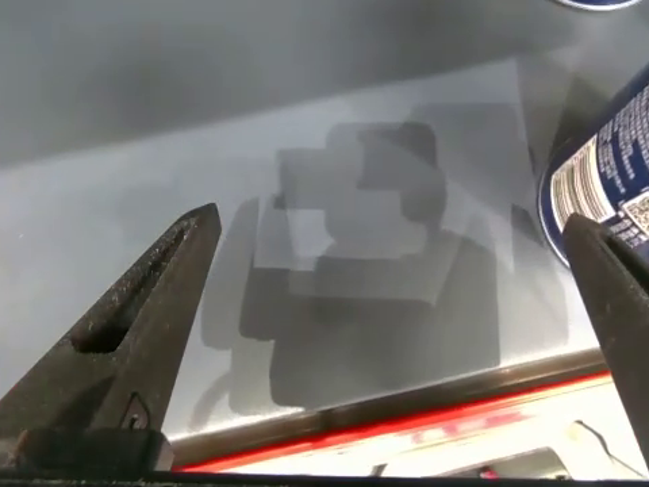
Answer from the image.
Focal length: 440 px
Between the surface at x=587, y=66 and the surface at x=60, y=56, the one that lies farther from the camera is the surface at x=60, y=56.
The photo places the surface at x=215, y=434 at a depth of 16.0 cm.
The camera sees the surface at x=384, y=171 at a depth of 17.3 cm.
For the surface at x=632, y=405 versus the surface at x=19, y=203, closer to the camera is the surface at x=632, y=405.
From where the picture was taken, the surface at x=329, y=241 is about 17.0 cm away.
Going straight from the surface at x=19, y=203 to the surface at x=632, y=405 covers 22.1 cm.
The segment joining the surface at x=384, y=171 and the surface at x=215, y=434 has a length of 11.6 cm.
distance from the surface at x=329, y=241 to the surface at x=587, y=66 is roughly 12.5 cm
